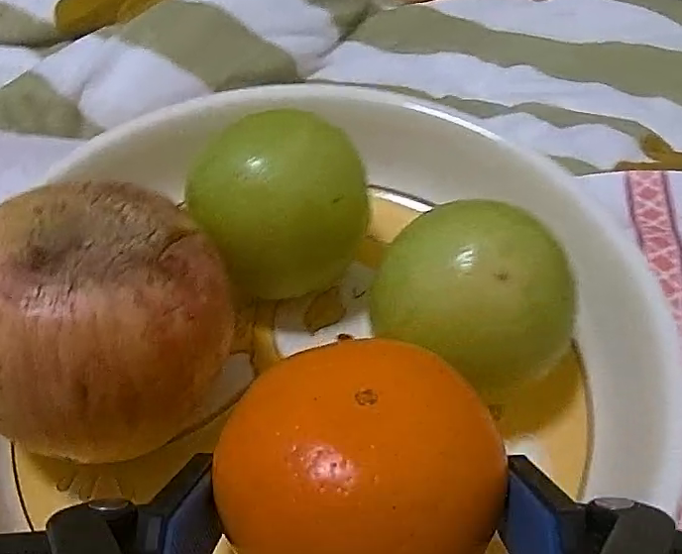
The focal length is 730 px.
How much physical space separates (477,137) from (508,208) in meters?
0.056

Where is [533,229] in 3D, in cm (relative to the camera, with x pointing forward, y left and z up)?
(17.5, -4.6, 1.2)

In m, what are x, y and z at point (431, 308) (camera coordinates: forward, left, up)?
(0.174, -0.021, -0.007)

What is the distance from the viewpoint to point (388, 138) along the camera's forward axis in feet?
0.784

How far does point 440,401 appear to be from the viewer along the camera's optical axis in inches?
4.83

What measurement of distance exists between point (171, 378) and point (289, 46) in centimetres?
50.0

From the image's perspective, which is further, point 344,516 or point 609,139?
point 609,139

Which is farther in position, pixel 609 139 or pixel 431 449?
pixel 609 139

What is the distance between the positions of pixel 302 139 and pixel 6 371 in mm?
98

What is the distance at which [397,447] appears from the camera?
115mm

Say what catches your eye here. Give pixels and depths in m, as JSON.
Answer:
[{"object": "russet apple", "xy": [88, 319], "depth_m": 0.143}, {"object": "orange", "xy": [361, 473], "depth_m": 0.112}, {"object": "cream plate", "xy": [633, 270], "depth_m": 0.193}]

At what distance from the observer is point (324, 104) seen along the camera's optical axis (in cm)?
23.8

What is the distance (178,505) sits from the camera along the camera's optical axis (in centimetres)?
11.1

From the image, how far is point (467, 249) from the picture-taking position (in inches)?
6.80

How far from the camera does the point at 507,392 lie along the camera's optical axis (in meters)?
0.177

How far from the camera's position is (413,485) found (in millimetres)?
112

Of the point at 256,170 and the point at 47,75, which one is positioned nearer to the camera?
the point at 256,170

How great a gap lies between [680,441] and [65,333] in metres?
0.139
